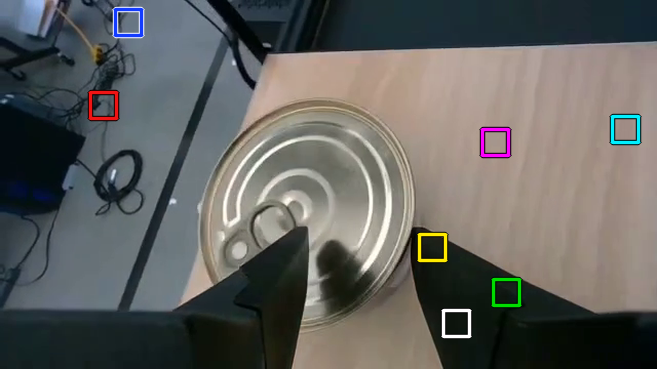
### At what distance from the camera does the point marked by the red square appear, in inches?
76.0 inches.

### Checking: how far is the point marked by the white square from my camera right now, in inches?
3.0 inches.

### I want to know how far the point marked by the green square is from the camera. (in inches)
2.5 inches.

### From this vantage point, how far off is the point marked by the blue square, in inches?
82.5 inches.

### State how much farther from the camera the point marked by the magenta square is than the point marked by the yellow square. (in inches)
2.0 inches.

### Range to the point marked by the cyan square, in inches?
4.8 inches.

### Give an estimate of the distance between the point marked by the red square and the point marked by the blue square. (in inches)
23.5 inches.

